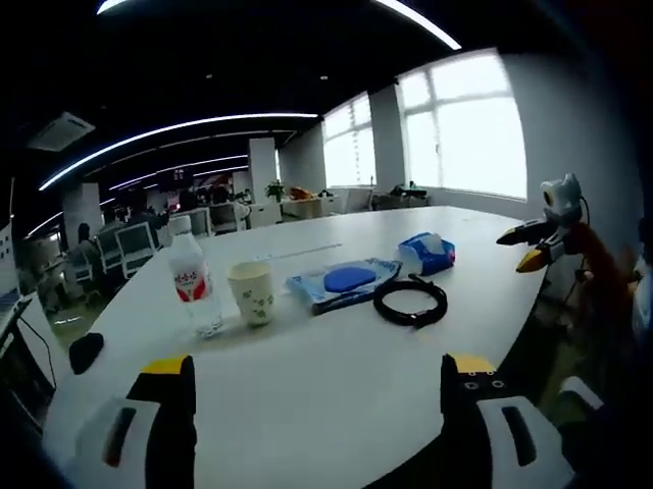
Input: Say whether the table at (x=337, y=408) sits closer to the lens than the surface at (x=216, y=227) does.
Output: Yes
Input: I need the actual distance from the surface at (x=452, y=153) to the surface at (x=433, y=182), not the on-screen one. Measure in cm. Tell me briefly.
Output: roughly 53.5 cm
